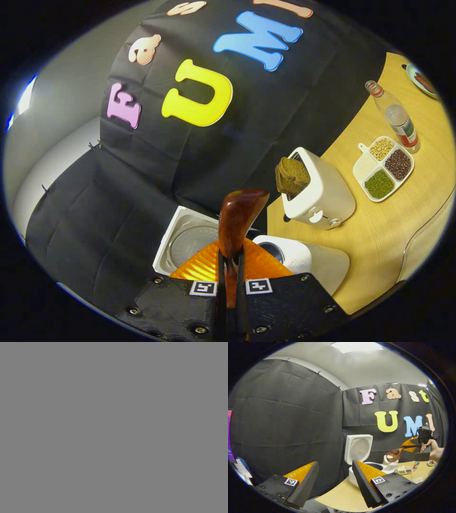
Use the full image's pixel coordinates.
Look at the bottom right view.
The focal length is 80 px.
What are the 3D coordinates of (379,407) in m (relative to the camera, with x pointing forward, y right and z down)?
(1.039, 0.592, -0.355)

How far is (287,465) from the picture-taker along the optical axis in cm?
48.4

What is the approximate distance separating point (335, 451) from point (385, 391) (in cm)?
138.7

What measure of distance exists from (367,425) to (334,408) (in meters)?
0.60

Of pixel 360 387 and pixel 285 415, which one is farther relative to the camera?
pixel 360 387

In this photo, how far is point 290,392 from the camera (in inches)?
21.43

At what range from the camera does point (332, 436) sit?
1.09 metres

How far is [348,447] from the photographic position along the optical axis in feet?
1.67

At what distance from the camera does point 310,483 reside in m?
0.07

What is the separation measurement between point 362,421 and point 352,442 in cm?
70.6

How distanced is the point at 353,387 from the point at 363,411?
278.0cm

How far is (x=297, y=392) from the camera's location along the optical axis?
24.30 inches

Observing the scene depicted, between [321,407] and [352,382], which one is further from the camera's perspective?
[352,382]

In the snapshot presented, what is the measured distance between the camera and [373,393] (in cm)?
112.6

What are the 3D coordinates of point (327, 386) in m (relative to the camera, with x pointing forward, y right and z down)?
(1.083, -0.225, -0.801)

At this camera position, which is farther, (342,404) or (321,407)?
(342,404)

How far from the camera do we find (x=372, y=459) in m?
0.97

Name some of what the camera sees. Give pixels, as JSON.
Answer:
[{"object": "wooden spoon", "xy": [393, 455]}, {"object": "white rice cooker", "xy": [387, 468]}]
